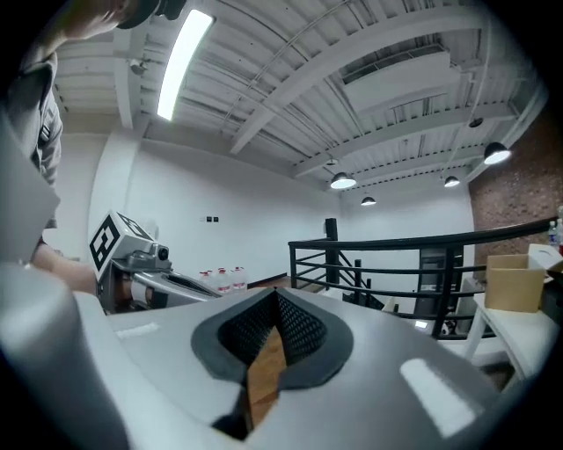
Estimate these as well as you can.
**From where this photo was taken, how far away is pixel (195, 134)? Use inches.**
Roughly 75.4 in from the viewpoint.

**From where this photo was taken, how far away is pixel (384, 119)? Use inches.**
Roughly 66.3 in from the viewpoint.

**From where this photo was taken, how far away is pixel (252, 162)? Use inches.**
Roughly 108.7 in from the viewpoint.

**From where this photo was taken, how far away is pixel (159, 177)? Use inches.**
Roughly 62.9 in from the viewpoint.

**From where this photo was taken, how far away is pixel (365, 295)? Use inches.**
Roughly 156.2 in from the viewpoint.

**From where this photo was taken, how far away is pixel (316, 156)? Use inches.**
Roughly 121.1 in from the viewpoint.

